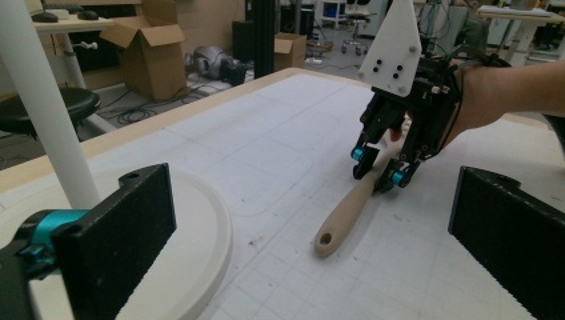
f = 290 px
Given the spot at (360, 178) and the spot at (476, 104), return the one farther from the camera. spot at (360, 178)
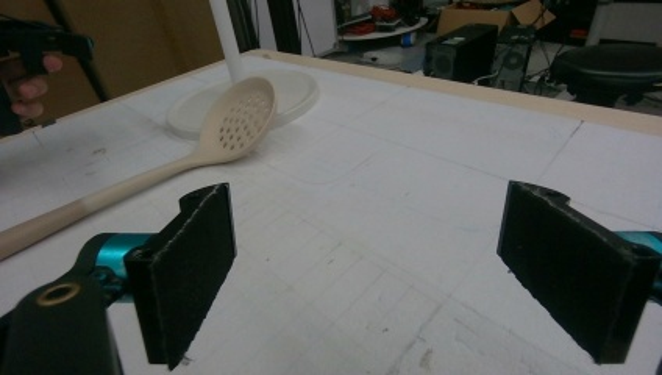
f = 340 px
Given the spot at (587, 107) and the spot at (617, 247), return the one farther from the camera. spot at (587, 107)
